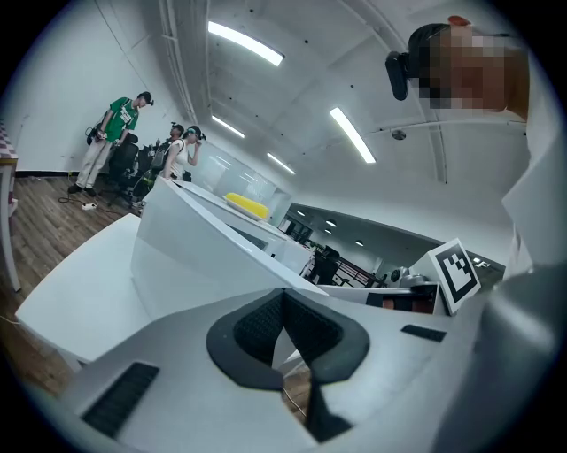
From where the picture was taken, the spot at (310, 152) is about 14.5 feet away.
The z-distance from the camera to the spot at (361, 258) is 21.7 feet.
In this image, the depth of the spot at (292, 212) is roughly 19.2 feet.
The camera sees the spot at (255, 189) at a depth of 17.6 feet.
